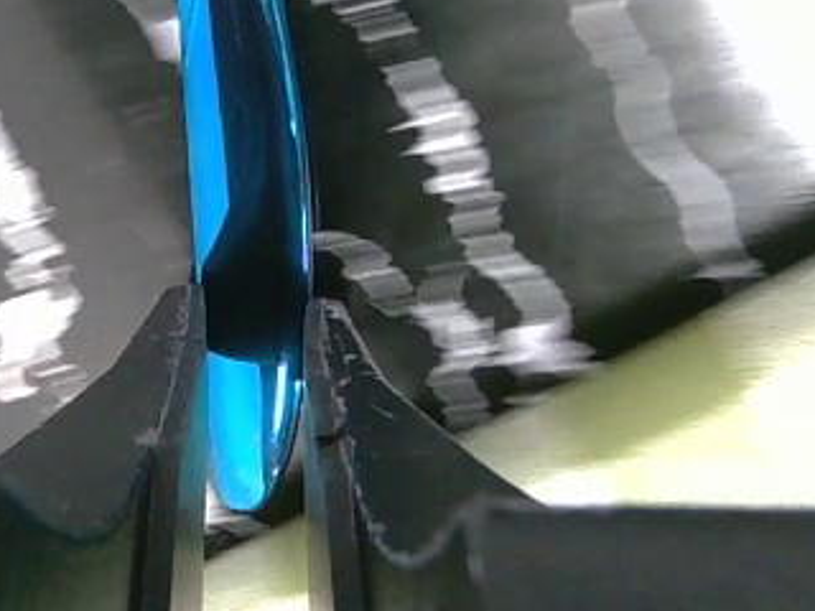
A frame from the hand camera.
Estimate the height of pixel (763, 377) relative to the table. 1.8 centimetres
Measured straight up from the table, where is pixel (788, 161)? 0.0 centimetres
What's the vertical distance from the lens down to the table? 13.8 centimetres
